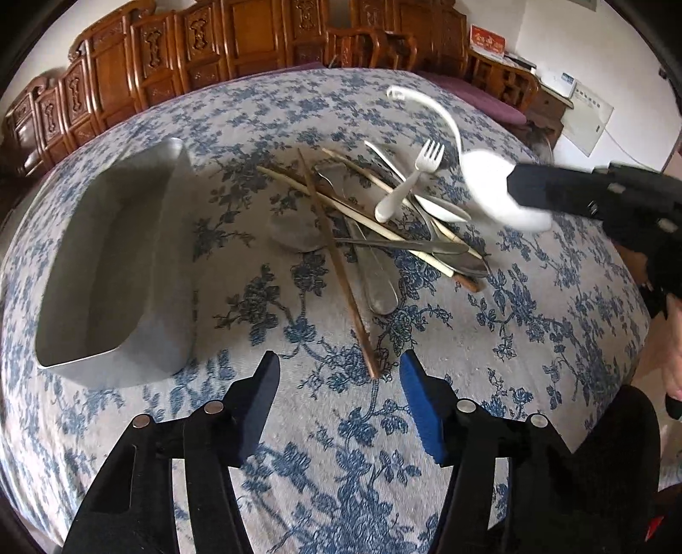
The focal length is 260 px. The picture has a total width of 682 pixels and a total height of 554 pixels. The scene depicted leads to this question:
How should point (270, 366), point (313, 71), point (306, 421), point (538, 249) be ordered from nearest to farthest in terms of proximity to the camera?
point (270, 366) → point (306, 421) → point (538, 249) → point (313, 71)

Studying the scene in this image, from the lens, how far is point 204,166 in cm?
24.1

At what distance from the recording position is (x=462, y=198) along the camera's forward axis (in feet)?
0.74

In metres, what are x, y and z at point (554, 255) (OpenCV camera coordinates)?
(0.219, -0.036, 0.201)

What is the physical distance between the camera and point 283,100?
1.134ft

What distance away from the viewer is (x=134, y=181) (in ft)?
0.64

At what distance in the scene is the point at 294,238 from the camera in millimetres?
190

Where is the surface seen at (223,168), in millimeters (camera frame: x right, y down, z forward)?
(-125, -130, 238)

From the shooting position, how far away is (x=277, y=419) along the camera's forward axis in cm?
12.7

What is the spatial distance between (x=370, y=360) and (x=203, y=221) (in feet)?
0.58

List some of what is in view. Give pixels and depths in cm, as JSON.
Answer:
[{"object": "white fork", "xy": [409, 183], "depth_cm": 21.1}, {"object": "ladle", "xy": [490, 192], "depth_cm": 10.2}, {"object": "brown chopstick", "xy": [337, 264], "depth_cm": 17.9}, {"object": "grey metal tray", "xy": [170, 333], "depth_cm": 11.7}, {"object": "blue-flowered tablecloth", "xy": [299, 426], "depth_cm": 12.6}]

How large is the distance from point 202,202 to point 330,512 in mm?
259

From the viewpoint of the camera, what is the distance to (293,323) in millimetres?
157

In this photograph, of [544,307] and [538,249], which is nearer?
[544,307]

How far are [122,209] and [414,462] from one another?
34.7 centimetres

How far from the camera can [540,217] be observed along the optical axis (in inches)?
3.64

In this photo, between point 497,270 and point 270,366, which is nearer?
point 270,366

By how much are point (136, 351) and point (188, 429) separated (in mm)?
65
